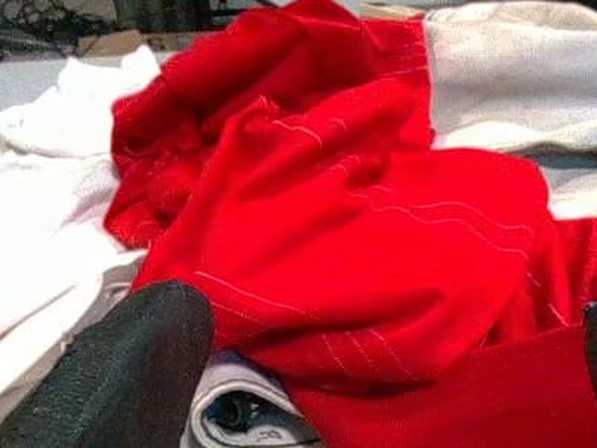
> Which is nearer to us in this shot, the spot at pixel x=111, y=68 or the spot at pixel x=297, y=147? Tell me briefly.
The spot at pixel x=297, y=147, by the look of it.
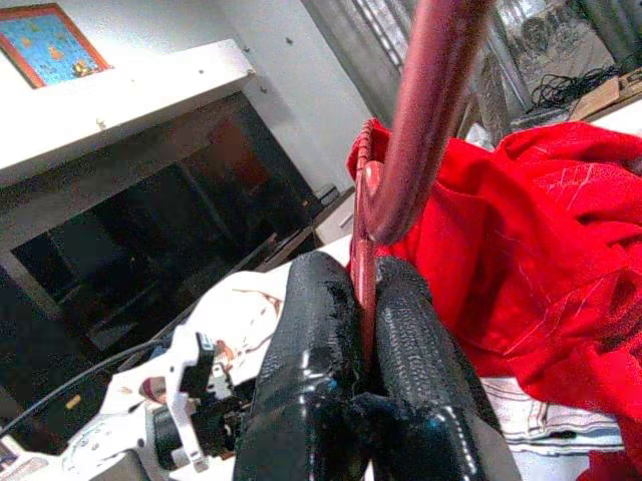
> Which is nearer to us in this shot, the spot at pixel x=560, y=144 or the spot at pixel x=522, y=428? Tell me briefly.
The spot at pixel x=522, y=428, by the look of it.
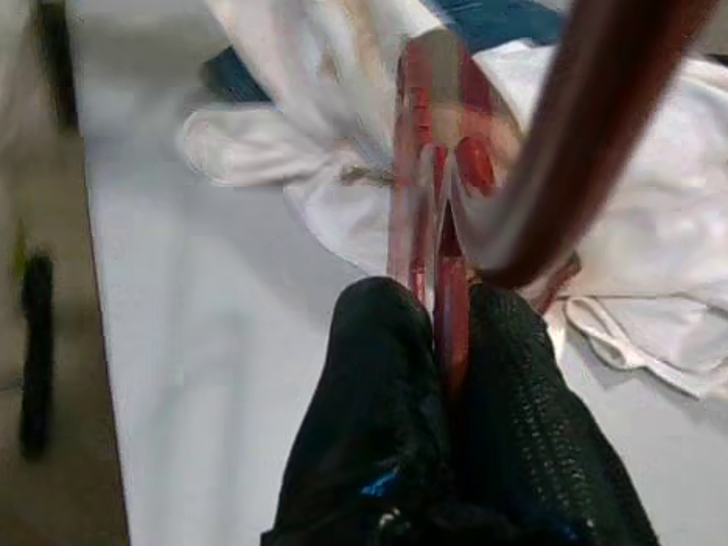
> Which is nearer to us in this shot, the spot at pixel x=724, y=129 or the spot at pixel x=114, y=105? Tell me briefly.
The spot at pixel x=724, y=129, by the look of it.
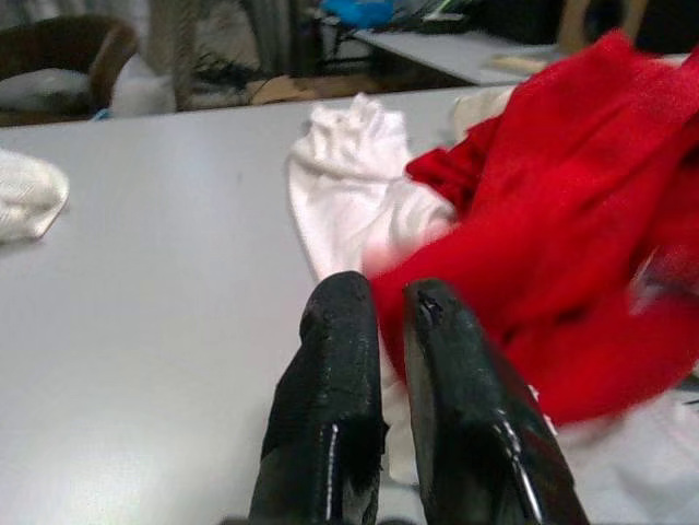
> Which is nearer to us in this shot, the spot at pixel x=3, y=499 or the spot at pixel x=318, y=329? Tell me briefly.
The spot at pixel x=318, y=329, by the look of it.
